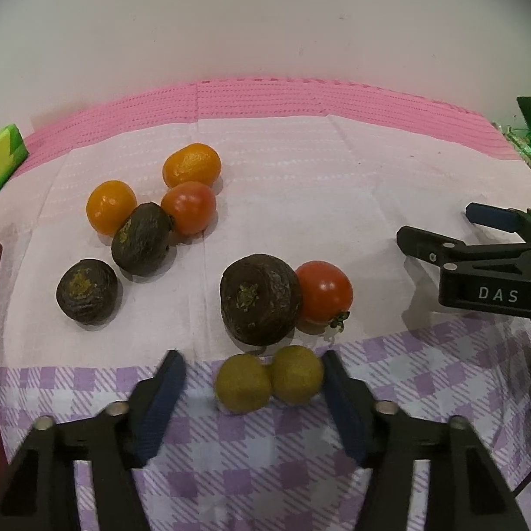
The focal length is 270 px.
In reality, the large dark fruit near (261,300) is 3.6 centimeters wide.
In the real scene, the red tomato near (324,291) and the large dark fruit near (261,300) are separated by 2.8 centimeters, point to point.
